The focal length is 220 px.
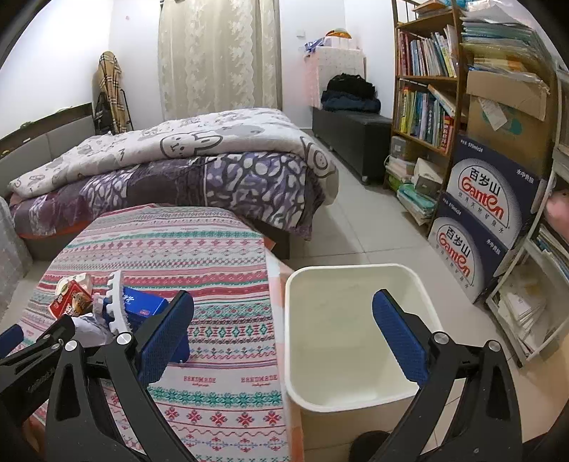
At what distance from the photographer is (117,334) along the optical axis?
0.18 metres

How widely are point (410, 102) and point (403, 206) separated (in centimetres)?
55.1

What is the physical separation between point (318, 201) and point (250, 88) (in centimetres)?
214.2

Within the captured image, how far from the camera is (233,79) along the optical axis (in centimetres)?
199.5

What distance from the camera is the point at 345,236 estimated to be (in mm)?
858

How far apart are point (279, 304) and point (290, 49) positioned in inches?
102.62

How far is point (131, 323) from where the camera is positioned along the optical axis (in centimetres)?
21.5

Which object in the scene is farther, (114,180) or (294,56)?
(294,56)

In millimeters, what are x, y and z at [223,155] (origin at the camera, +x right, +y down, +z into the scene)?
(-171, -214, 579)

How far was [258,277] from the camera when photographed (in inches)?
13.24

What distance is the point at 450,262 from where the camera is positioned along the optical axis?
2.126 feet

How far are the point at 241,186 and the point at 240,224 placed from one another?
12.0cm

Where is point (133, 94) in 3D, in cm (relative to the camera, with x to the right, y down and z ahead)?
(-191.4, -173.6, 187.6)

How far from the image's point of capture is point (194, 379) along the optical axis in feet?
0.65

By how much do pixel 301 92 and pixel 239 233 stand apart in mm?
2336

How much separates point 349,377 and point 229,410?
0.32 m

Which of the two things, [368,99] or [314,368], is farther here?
[368,99]

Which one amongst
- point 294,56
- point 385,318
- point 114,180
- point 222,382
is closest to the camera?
point 385,318

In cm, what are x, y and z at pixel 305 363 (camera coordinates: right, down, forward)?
(4.8, 29.5, 42.3)

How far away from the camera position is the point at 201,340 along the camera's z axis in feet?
0.80

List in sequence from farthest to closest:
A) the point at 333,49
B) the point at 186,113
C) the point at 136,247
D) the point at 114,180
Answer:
1. the point at 186,113
2. the point at 333,49
3. the point at 114,180
4. the point at 136,247

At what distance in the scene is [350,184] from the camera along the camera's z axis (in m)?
1.27
